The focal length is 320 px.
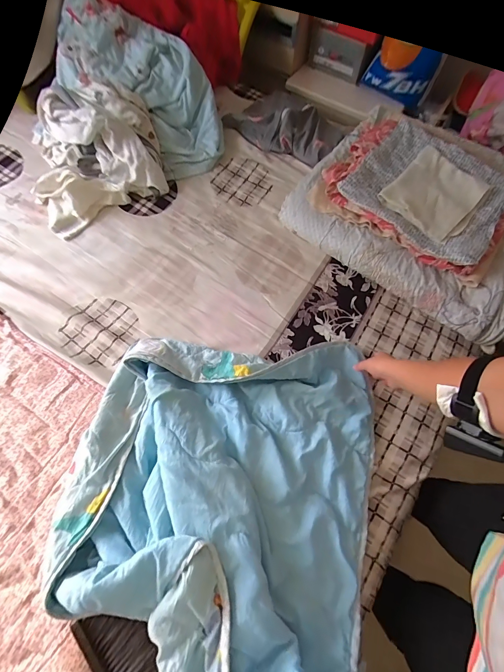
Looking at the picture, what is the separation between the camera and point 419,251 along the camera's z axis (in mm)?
737

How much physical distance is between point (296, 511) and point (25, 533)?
0.495 m

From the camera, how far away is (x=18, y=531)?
0.578 metres

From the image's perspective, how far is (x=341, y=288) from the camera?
2.668 feet

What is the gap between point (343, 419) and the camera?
66.8 centimetres

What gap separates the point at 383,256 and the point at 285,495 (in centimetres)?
56.3

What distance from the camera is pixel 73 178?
819 millimetres

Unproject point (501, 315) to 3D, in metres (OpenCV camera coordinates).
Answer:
(0.541, -0.045, 0.688)

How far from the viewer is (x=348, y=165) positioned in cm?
85.7

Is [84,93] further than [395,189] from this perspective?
Yes

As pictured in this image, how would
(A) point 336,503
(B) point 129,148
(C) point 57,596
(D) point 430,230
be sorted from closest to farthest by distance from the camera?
(C) point 57,596 → (A) point 336,503 → (D) point 430,230 → (B) point 129,148

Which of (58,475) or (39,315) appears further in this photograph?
(39,315)

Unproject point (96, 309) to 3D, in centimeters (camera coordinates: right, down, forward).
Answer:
(-37.7, -6.4, 76.9)

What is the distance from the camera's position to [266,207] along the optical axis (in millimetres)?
905

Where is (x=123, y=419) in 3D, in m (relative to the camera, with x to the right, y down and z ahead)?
(-0.252, 0.164, 0.621)

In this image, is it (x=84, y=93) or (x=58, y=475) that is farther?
(x=84, y=93)

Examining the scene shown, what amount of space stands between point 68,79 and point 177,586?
1.248 m

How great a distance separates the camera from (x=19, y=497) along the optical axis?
59.9cm

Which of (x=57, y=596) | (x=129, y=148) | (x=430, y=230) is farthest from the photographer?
(x=129, y=148)

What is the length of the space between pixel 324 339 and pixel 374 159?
482 millimetres

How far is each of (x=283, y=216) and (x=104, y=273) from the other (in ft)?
1.590

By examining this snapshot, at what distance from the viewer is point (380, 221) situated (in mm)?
751

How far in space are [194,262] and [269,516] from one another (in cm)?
59.9
